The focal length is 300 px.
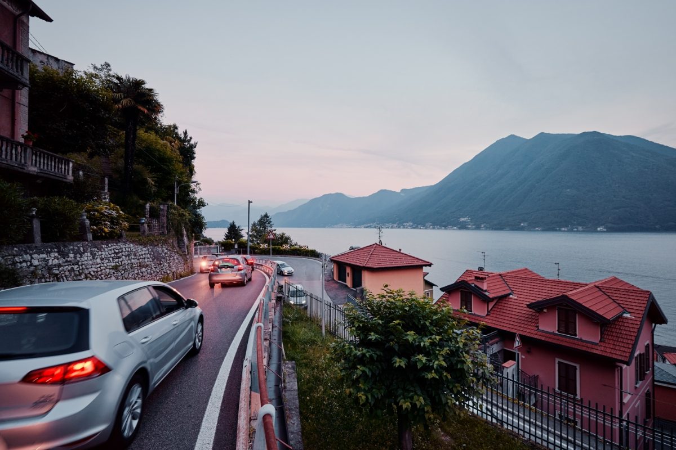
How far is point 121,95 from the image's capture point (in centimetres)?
2270

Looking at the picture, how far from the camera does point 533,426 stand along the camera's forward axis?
942 cm

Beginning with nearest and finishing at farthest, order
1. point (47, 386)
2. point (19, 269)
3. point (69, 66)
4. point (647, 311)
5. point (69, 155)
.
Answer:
point (47, 386), point (19, 269), point (647, 311), point (69, 155), point (69, 66)

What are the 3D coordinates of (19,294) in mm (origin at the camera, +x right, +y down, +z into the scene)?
(-3683, 806, 3457)

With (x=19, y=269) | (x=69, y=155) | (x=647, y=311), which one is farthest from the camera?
(x=69, y=155)

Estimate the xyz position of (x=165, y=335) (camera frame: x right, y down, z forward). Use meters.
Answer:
(-2.52, 1.62, 4.37)

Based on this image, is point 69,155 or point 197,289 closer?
point 197,289

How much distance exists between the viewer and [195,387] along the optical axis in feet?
15.1

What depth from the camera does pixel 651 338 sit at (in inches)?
707

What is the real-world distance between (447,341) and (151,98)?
2769 cm

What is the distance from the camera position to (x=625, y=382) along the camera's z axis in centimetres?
1420

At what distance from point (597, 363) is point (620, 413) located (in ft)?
6.64

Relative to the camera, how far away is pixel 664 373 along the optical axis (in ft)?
67.6

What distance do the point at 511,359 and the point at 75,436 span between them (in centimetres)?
2082

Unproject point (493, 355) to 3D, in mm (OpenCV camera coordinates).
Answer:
(9179, 7746, 17656)

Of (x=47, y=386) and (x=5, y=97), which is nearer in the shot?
(x=47, y=386)

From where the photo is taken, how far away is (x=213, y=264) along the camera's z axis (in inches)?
567

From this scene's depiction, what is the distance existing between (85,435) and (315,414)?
403 cm

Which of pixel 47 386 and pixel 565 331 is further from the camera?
pixel 565 331

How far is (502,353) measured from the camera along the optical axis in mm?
18000

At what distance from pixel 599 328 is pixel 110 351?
19450 millimetres

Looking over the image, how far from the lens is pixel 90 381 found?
2.79 meters

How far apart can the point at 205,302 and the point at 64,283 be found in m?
7.00
